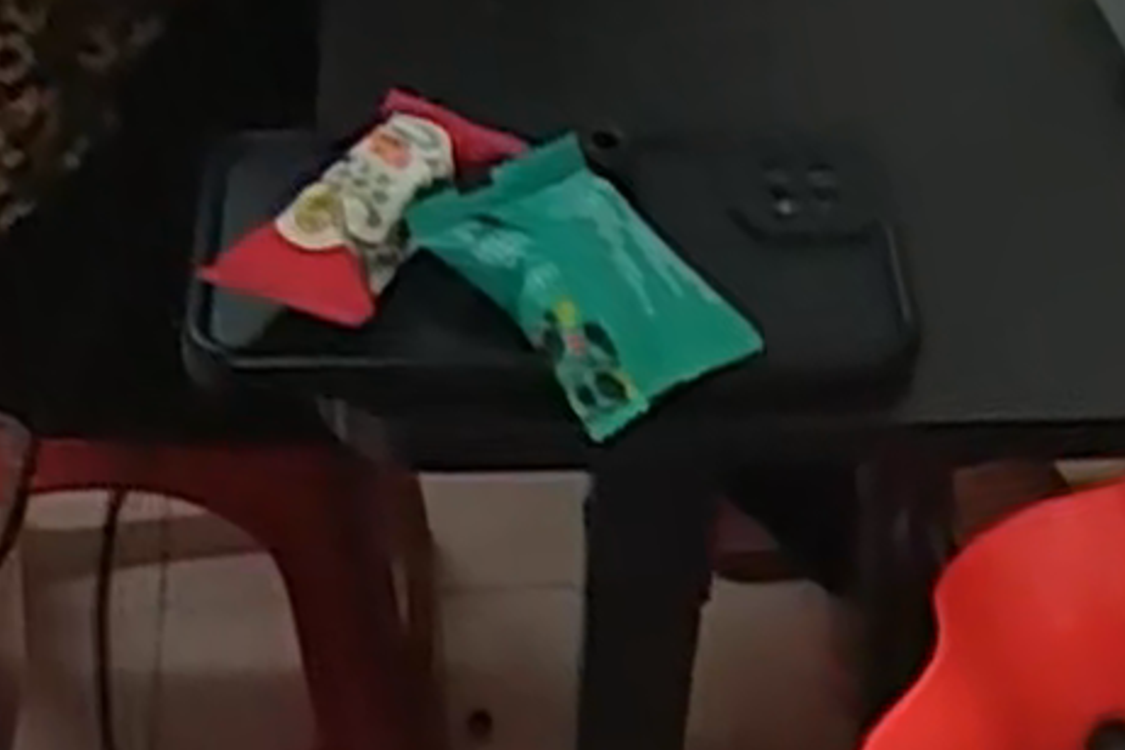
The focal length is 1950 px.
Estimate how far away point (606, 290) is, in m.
0.417
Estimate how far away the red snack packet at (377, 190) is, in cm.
42.9
